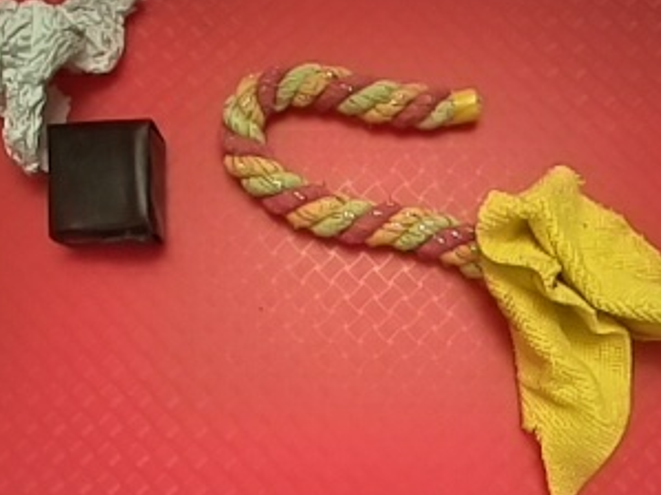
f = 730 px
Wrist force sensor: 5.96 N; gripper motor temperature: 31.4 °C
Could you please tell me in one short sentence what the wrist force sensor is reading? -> The wrist force sensor is reading 5.96 N.
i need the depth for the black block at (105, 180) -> Approximately 305 millimeters.
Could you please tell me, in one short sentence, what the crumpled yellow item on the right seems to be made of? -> It seems to be made of woven fabric.
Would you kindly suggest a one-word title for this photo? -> Textures
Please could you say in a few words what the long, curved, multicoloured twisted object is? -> A piece of twisted rope
